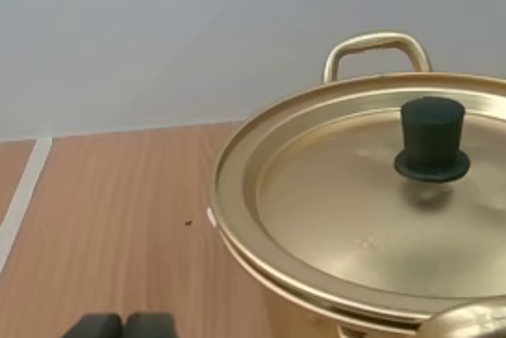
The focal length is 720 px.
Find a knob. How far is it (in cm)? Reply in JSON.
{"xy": [432, 121], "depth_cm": 26.2}
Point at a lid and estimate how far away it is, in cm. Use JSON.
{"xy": [412, 195], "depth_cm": 26.5}
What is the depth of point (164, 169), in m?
0.450
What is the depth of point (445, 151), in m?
0.267
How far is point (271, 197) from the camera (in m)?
0.288
